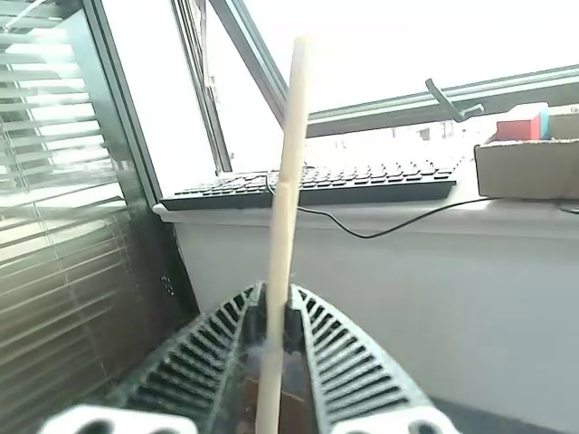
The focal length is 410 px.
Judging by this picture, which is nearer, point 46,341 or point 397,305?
point 397,305

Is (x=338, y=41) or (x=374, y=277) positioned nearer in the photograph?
(x=374, y=277)

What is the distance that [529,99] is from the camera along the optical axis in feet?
2.14

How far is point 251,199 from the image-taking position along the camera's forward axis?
0.53 metres

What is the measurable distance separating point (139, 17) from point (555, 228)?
68.4 cm

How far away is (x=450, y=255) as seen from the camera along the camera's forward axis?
44.2 cm

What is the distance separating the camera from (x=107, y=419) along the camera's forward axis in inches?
2.79

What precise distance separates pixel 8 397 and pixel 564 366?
708 millimetres

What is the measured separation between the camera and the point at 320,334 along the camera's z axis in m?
0.10

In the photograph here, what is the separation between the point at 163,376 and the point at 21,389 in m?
0.66

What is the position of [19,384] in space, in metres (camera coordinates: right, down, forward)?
(-0.404, 0.241, 0.584)

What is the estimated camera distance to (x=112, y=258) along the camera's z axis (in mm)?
691

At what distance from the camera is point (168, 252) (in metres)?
0.74

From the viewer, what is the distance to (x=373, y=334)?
552 millimetres

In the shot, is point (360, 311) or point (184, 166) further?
point (184, 166)

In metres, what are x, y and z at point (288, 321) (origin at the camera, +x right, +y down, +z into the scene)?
(-0.003, 0.031, 0.120)

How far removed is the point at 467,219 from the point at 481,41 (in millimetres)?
431
